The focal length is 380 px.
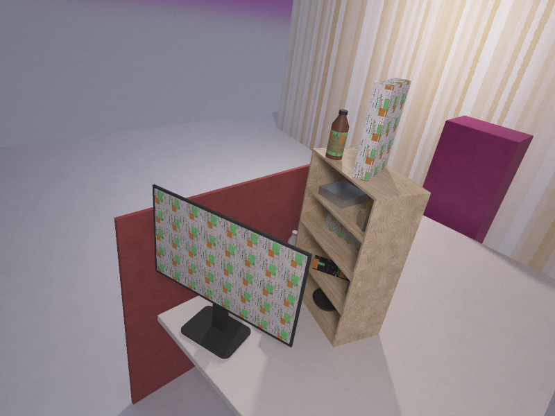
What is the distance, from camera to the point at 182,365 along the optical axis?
7.162 feet

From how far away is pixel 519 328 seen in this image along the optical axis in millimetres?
1634

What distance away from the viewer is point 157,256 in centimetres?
141.5

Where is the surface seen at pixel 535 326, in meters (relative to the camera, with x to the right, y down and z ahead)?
(1.136, 0.523, 1.659)

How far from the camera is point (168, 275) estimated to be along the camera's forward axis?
1.422 meters

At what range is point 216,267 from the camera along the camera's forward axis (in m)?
1.265

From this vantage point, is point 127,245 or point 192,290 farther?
point 127,245

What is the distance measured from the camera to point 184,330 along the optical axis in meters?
1.380

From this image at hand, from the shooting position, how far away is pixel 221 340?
1364mm

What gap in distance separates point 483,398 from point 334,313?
23.07 inches

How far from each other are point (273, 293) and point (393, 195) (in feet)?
1.555

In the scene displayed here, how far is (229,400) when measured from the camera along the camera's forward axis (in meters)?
1.179

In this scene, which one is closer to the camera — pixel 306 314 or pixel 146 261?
pixel 306 314

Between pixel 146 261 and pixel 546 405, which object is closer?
pixel 546 405

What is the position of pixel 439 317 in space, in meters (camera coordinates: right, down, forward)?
(0.699, 0.475, 1.629)

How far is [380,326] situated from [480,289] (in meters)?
0.696

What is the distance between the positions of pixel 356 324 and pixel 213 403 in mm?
1153

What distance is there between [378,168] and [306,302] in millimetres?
659

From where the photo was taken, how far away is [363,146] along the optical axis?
1.168m

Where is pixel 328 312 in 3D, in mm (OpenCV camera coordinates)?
(211, 431, 1559)

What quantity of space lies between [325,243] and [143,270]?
820mm
